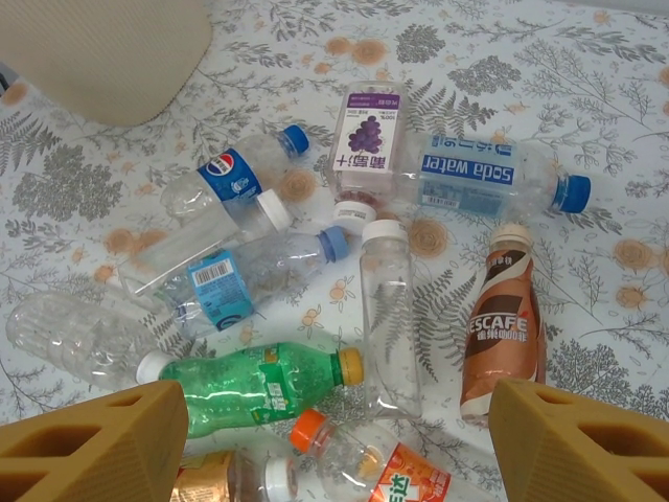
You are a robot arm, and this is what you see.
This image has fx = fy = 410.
Is the green bottle at 256,387 positioned left of the gripper? True or false?
Answer: True.
State whether the fingertips appear to the right or left of the brown-labelled bottle at 504,335 in the image.
Answer: Left.
